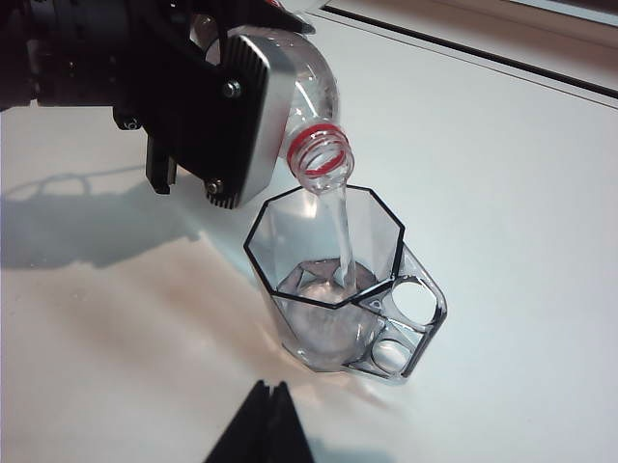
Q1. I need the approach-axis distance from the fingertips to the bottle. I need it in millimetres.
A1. 139

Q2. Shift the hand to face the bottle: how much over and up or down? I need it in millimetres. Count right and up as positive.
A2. (7, 3)

